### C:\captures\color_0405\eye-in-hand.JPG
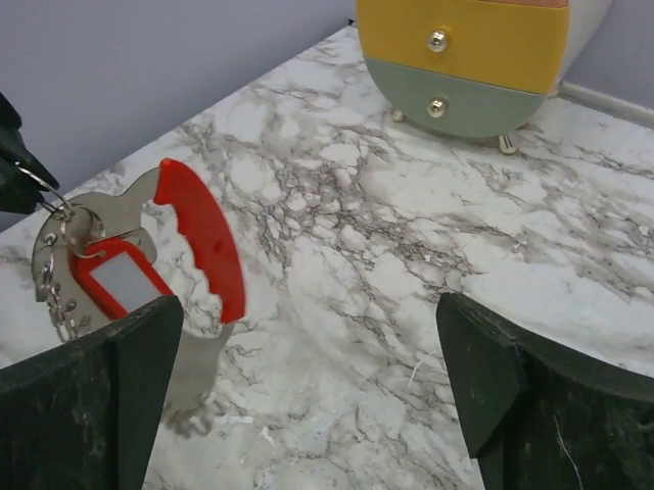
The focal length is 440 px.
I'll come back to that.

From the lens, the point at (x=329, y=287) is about 44.4 cm away.
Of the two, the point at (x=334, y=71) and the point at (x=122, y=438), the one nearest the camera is the point at (x=122, y=438).
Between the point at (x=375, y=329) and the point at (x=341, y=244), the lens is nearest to the point at (x=375, y=329).
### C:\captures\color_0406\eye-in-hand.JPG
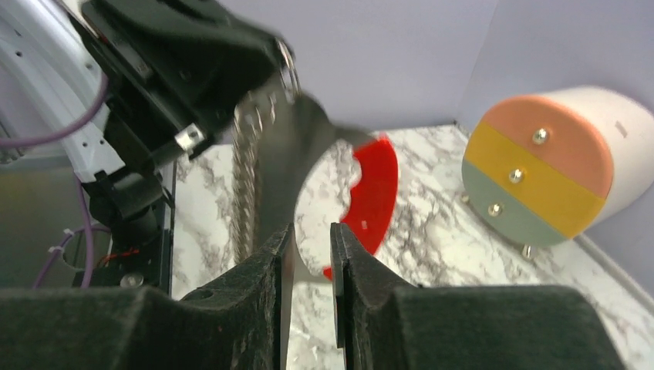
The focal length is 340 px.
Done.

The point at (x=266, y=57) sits 14.6 cm from the camera.
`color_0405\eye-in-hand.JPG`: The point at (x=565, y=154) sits 49.9 cm from the camera.
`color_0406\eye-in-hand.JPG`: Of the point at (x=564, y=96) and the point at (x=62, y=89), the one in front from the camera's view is the point at (x=62, y=89).
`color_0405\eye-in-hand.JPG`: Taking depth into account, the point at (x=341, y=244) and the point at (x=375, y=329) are 11.0 cm apart.
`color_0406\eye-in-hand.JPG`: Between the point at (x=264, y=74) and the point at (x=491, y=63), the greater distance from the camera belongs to the point at (x=491, y=63).
